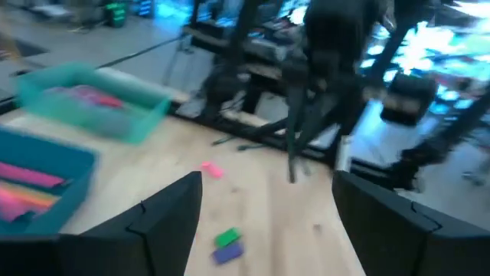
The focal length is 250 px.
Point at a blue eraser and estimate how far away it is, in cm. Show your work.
Pixel: (230, 252)
Edges: (214, 258), (242, 247)
Span in pixels = sqrt((242 - 214)^2 + (258 - 247)^2) = 30 px
Actual span: about 4.5 cm
Depth = focal length * actual span / span in pixels = 250 * 4.5 / 30 = 37.5 cm
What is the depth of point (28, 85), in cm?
46.2
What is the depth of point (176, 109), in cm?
67.8
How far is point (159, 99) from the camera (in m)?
0.647
